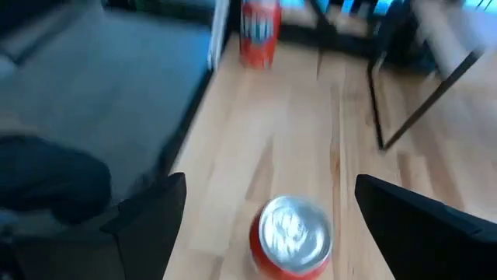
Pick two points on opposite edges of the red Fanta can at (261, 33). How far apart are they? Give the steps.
True size ≈ 6.3 cm
Endpoints: (240, 32), (277, 34)
Size in pixels = √((277 - 240)² + (34 - 32)²) = 37 px
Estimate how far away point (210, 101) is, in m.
0.42
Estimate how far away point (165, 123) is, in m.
0.39
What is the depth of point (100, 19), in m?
0.53
